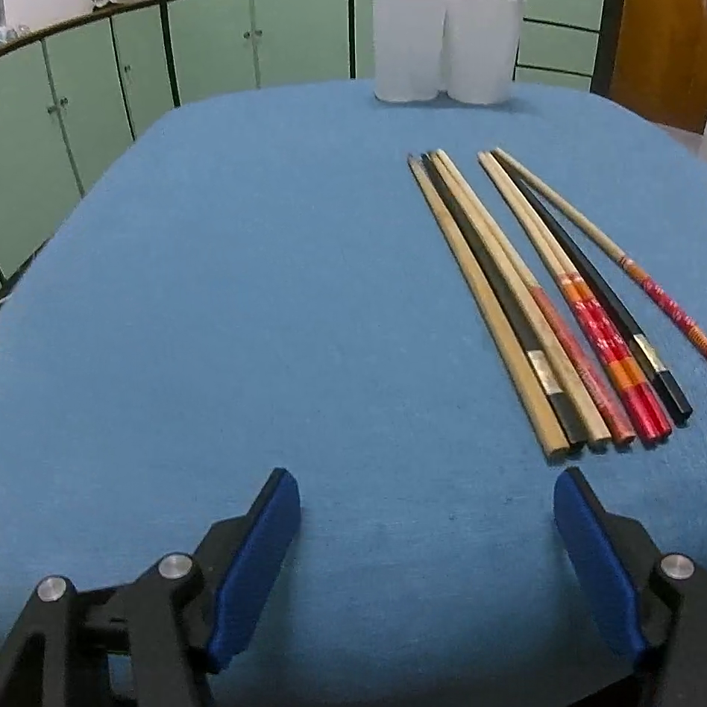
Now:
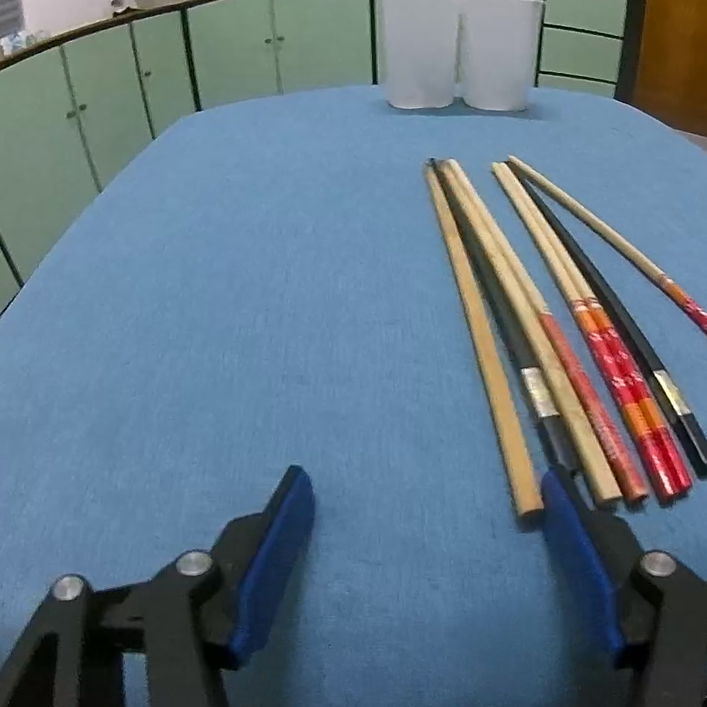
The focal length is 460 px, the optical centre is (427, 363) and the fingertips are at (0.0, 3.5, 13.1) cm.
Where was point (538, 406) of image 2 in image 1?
[532, 364]
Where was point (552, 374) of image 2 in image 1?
[543, 337]
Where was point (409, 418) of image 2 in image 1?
[402, 394]
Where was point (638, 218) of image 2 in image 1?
[615, 205]
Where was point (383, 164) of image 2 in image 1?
[370, 156]
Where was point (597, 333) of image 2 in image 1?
[582, 303]
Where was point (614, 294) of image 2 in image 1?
[595, 270]
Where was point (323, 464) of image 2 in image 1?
[318, 444]
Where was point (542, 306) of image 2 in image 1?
[531, 280]
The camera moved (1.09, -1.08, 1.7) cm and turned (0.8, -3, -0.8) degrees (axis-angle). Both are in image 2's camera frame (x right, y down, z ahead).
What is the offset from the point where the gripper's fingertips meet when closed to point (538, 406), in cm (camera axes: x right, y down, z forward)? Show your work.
Same point in image 1: (532, 364)
Lens distortion: small
Corrected for the turn = (532, 364) rotated by (-0.8, 3, 0.8) degrees = (558, 372)
Parallax in y = 372 - 406 = -34 px
Pixels from centre = 372 - 363 = 9 px
Depth = (focal length · move down - pixels from centre · move ahead) / parallax = (460 · (-1.08) - 9 · 1.7) / (-34) = (-496.8 - 15.3) / (-34) = -512.1 / (-34) = 15.1 cm
Right of the camera = (x - centre x) · depth / focal length = (538 - 427) · 15.1 / 460 = 3.6 cm
Down from the camera = (y - centre y) · depth / focal length = (406 - 363) · 15.1 / 460 = 1.4 cm
Offset = (right, down, depth) - fingertips = (3.6, 1.4, 15.1) - (0.0, 3.5, 13.1) = (3.6, -2.1, 2.0) cm
Between the fingers? no
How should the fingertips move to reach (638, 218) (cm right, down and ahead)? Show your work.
Same point in image 1: (615, 205)
Lens distortion: too large to triangulate
Depth ≈ 24.6 cm
Right of the camera ≈ 12.7 cm
Down from the camera ≈ -8.7 cm
Offset = (right, down, depth) - fingertips = (12.7, -8.7, 24.6) - (0.0, 3.5, 13.1) = (12.7, -12.2, 11.5) cm
Between the fingers? no
